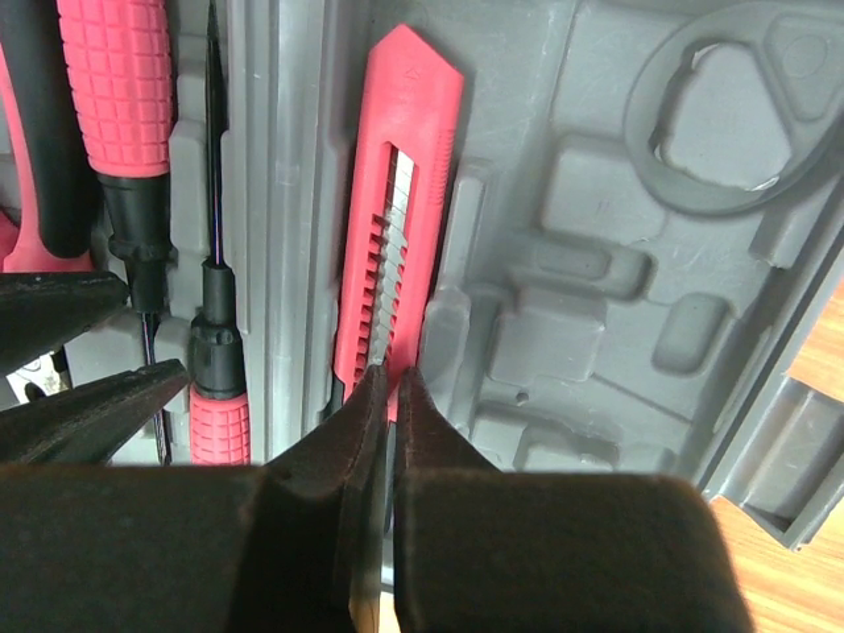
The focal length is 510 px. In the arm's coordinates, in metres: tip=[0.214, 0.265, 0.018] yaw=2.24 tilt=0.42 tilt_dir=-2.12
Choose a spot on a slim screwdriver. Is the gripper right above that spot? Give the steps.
Slim screwdriver: at (218, 392)
Spot straight below the gripper: (396, 380)
Offset right in the image ≈ -0.050 m
Offset up in the image ≈ -0.002 m
Image right, in the arm's axes = (cos(yaw), sin(yaw)) = (cos(2.24), sin(2.24)) = (-0.620, 0.784)
Image up, in the arm's axes = (-sin(yaw), cos(yaw)) = (-0.784, -0.620)
Move = offset right × image right + offset up × image up = -0.050 × (-0.620, 0.784) + (-0.002) × (-0.784, -0.620) = (0.033, -0.038) m
Target = tip + move = (0.214, 0.265) + (0.033, -0.038) = (0.247, 0.227) m
Distance to move = √(0.033² + (-0.038)²) = 0.050 m
Lined up (within 0.02 m)? 0.050 ≥ 0.02, so no
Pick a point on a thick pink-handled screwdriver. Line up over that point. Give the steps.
Thick pink-handled screwdriver: at (115, 38)
Spot straight below the gripper: (396, 380)
Offset right in the image ≈ -0.054 m
Offset up in the image ≈ 0.087 m
Image right, in the arm's axes = (cos(yaw), sin(yaw)) = (cos(2.24), sin(2.24)) = (-0.620, 0.784)
Image up, in the arm's axes = (-sin(yaw), cos(yaw)) = (-0.784, -0.620)
Move = offset right × image right + offset up × image up = -0.054 × (-0.620, 0.784) + 0.087 × (-0.784, -0.620) = (-0.035, -0.096) m
Target = tip + move = (0.214, 0.265) + (-0.035, -0.096) = (0.179, 0.169) m
Distance to move = √((-0.035)² + (-0.096)²) = 0.102 m
Lined up already (within 0.02 m)? 0.102 ≥ 0.02, so no
